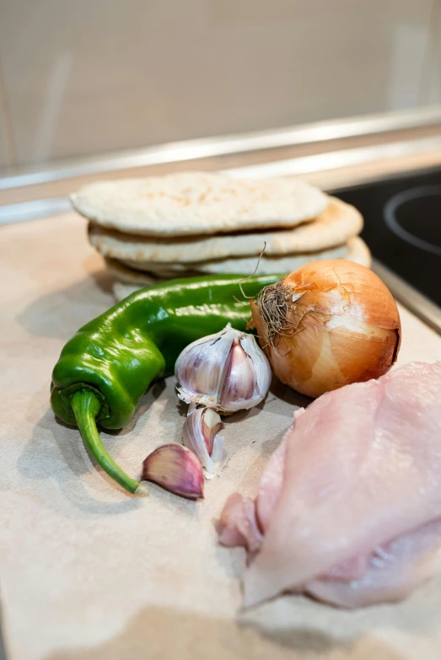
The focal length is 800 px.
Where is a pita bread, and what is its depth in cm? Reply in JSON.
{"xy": [235, 243], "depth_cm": 50.1}
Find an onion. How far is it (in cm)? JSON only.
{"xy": [327, 325], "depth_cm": 41.7}
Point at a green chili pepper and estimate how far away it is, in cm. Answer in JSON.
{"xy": [140, 352], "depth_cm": 44.4}
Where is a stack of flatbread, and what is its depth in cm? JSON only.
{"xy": [216, 225], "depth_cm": 48.8}
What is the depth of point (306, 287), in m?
0.427
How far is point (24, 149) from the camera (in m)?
0.669
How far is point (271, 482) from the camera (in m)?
0.373
